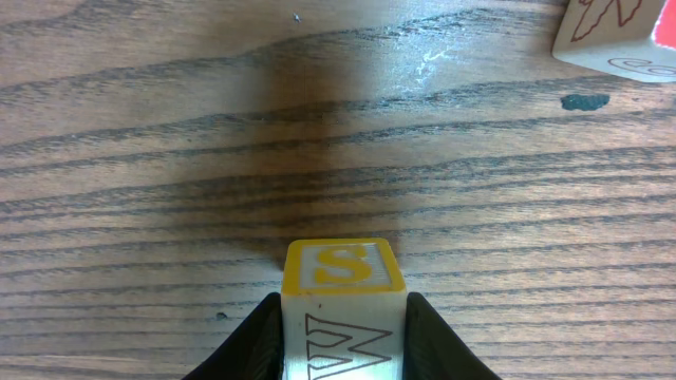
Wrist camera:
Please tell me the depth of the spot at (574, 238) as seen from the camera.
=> 10.8 cm
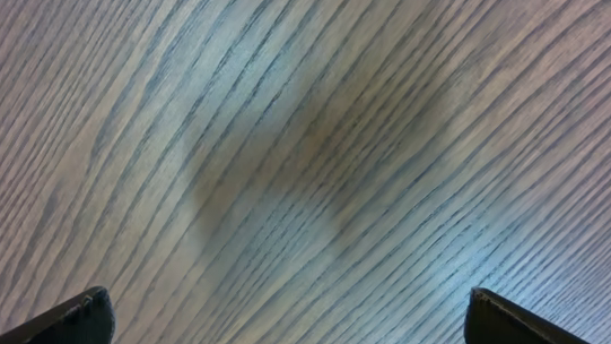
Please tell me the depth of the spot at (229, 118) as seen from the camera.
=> 17.4 cm
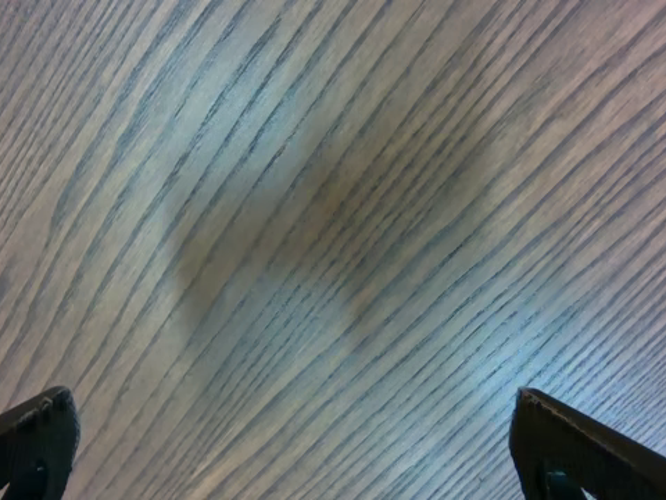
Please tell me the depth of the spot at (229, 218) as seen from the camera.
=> 17.6 cm
